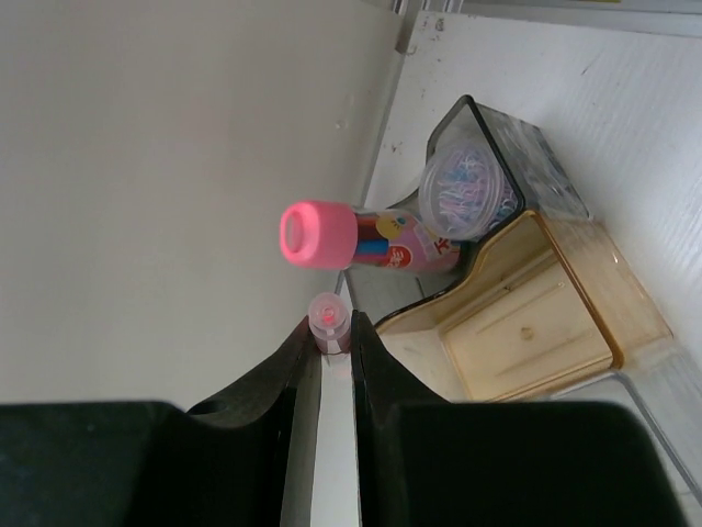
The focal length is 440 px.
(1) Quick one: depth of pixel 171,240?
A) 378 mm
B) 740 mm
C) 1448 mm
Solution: A) 378 mm
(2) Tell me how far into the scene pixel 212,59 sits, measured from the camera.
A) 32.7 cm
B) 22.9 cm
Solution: A) 32.7 cm
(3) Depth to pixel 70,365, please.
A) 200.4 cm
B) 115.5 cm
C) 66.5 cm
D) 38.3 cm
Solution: D) 38.3 cm
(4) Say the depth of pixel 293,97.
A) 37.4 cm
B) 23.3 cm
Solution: A) 37.4 cm
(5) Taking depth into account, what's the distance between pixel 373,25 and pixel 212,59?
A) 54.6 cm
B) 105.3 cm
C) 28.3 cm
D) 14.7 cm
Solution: D) 14.7 cm
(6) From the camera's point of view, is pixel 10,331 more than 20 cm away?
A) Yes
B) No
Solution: A) Yes
